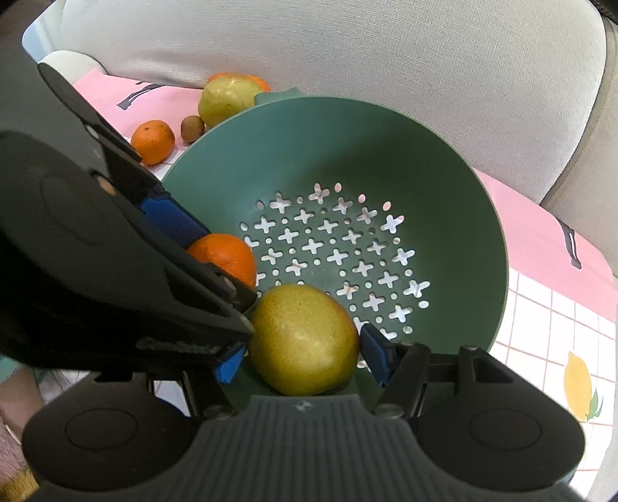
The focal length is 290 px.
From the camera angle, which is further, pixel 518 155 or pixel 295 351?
pixel 518 155

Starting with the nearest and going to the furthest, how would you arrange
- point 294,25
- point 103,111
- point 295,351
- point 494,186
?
1. point 295,351
2. point 294,25
3. point 494,186
4. point 103,111

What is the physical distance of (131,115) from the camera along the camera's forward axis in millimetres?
285

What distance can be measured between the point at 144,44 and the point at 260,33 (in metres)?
0.198

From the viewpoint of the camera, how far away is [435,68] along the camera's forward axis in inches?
7.98

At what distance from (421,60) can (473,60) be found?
0.050 m

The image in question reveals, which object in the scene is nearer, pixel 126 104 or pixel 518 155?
pixel 518 155

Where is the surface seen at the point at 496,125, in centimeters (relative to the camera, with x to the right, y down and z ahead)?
(18.3, -12.9, 21.2)

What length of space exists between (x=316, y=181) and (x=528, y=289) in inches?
7.84

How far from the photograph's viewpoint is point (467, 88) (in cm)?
20.2

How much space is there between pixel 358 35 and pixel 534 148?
204 millimetres

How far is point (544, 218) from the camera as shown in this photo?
22.9 centimetres

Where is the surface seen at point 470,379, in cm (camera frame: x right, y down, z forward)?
(4.5, 3.3, 6.5)

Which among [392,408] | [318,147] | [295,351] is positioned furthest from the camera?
[318,147]

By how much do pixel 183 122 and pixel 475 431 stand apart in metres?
0.297

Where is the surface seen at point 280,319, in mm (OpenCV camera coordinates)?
(-11, 26, 124)

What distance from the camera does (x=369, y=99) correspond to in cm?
25.1

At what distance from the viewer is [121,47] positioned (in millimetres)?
286

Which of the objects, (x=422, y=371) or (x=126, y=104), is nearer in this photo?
(x=422, y=371)

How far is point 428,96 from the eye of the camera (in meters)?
0.224

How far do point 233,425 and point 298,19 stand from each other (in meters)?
0.315

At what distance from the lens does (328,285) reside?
0.192 metres

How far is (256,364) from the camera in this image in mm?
127
